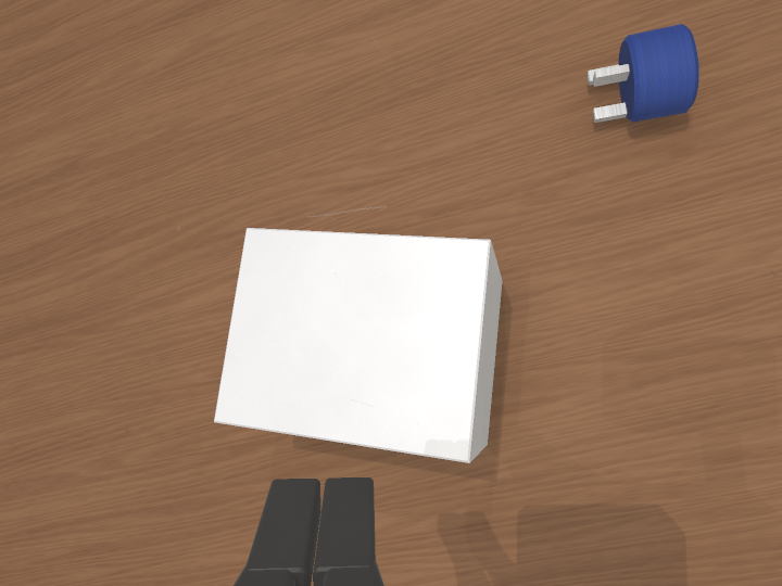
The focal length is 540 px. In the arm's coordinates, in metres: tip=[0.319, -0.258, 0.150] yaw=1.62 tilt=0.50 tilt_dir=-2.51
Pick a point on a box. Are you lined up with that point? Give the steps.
Box: pixel (364, 340)
Where the gripper would land: (444, 439)
Error right in the picture ≈ -0.018 m
Error up in the picture ≈ 0.044 m
Picture right, in the arm's axes = (cos(yaw), sin(yaw)) = (cos(1.62), sin(1.62)) = (-0.049, 0.999)
Picture up, in the arm's axes = (-sin(yaw), cos(yaw)) = (-0.999, -0.049)
Move = error right × picture right + error up × picture up = -0.018 × (-0.049, 0.999) + 0.044 × (-0.999, -0.049) = (-0.043, -0.020) m
New position = tip + move = (0.319, -0.258) + (-0.043, -0.020) = (0.276, -0.278) m
Distance to move = √((-0.043)² + (-0.020)²) = 0.047 m
Lined up (within 0.02 m)? 0.047 ≥ 0.02, so no
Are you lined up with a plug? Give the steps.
Plug: pixel (652, 75)
Where the gripper would land: (444, 439)
Error right in the picture ≈ 0.110 m
Error up in the picture ≈ 0.167 m
Picture right, in the arm's axes = (cos(yaw), sin(yaw)) = (cos(1.62), sin(1.62)) = (-0.049, 0.999)
Picture up, in the arm's axes = (-sin(yaw), cos(yaw)) = (-0.999, -0.049)
Move = error right × picture right + error up × picture up = 0.110 × (-0.049, 0.999) + 0.167 × (-0.999, -0.049) = (-0.172, 0.102) m
New position = tip + move = (0.319, -0.258) + (-0.172, 0.102) = (0.147, -0.156) m
Distance to move = √((-0.172)² + 0.102²) = 0.200 m
Lined up (within 0.02 m)? 0.200 ≥ 0.02, so no
